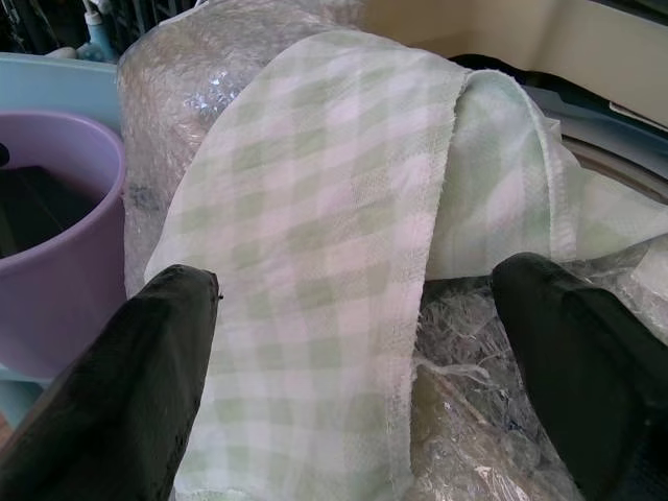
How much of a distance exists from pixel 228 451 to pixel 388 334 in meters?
0.081

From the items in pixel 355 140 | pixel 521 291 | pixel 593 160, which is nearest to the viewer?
pixel 521 291

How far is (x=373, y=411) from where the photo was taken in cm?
10.8

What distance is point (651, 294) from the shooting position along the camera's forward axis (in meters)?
0.112

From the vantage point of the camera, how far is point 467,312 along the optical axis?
0.402ft

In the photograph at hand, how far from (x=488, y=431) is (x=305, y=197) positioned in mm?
89

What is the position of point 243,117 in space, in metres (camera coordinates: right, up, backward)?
(-0.037, 0.052, -0.171)

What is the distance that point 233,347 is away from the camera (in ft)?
0.492

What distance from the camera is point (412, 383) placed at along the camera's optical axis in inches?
4.13

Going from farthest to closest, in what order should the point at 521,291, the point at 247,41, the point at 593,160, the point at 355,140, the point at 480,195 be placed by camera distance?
the point at 593,160 → the point at 247,41 → the point at 355,140 → the point at 480,195 → the point at 521,291

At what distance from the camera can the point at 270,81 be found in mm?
171

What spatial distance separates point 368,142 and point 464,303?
59 mm

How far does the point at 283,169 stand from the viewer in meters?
0.156

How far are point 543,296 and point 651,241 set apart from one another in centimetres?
5.3

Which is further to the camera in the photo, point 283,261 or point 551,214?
point 283,261

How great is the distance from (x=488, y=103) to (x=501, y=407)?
82mm

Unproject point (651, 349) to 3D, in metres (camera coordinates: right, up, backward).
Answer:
(0.048, -0.015, -0.063)

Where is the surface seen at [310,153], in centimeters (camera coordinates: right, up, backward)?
(-0.8, 3.3, -15.1)

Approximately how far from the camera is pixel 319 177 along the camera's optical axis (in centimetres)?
14.5

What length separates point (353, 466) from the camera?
109mm

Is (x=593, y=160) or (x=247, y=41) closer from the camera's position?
(x=247, y=41)

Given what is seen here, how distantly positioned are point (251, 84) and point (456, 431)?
0.148 m
